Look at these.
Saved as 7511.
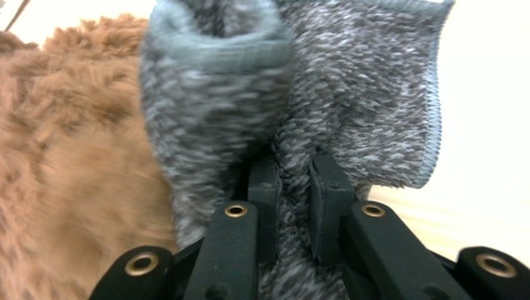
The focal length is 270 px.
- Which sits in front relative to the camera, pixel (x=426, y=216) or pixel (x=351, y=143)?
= pixel (x=351, y=143)
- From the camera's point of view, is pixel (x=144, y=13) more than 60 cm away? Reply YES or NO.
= NO
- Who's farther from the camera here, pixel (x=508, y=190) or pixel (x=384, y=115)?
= pixel (x=508, y=190)
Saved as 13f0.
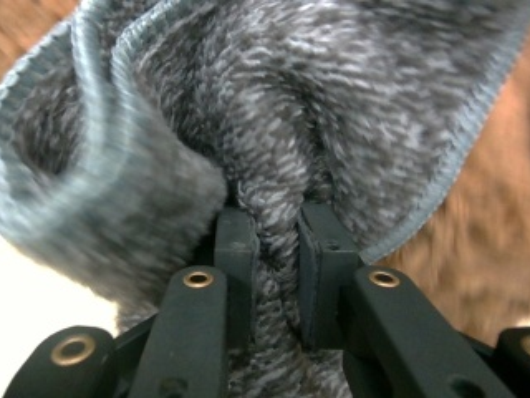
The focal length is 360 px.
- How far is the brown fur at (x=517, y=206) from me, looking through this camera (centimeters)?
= 11.4
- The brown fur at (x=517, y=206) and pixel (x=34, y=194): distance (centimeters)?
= 13.1
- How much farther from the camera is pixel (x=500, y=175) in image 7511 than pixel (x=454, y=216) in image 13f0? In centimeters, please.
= 6.9
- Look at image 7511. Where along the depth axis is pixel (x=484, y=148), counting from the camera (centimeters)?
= 19.0
